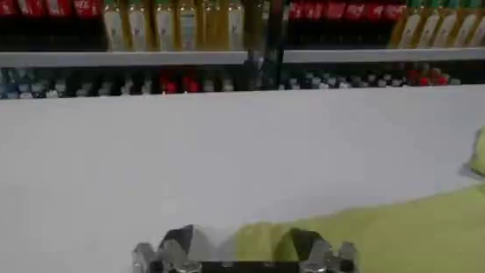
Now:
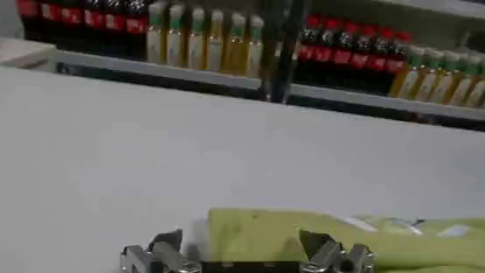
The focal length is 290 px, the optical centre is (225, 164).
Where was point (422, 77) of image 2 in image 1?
[424, 20]
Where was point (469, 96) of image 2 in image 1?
[474, 34]
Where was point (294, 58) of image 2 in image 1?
[284, 19]
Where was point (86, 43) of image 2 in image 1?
[30, 38]
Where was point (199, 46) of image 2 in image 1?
[169, 22]
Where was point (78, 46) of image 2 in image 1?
[20, 44]
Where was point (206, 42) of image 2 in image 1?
[177, 15]
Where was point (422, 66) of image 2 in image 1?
[422, 7]
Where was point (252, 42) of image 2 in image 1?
[231, 7]
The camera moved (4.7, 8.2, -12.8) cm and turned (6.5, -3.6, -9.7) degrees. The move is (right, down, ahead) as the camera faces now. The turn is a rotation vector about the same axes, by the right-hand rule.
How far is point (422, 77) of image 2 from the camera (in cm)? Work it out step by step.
In image 1: (424, 20)
Lens distortion: small
With the camera's turn undone = (424, 20) rotated by (-6.5, 3.6, 9.7) degrees = (462, 90)
Shift in x = 462 - 422 = 40 px
Pixels from centre = 462 - 225 = 237 px
Depth = (focal length × move right - pixels from centre × move ahead) / shift = (290 × 4.7 - 237 × (-12.8)) / 40 = (1363 - (-3033.6)) / 40 = 4396.6 / 40 = 109.9 cm
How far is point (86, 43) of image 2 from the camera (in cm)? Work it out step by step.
In image 1: (30, 38)
Lens distortion: small
With the camera's turn undone = (30, 38) rotated by (-6.5, 3.6, 9.7) degrees = (82, 52)
Shift in y = 52 - 43 = 9 px, too small to triangulate
Depth by eye ≈ 103.2 cm
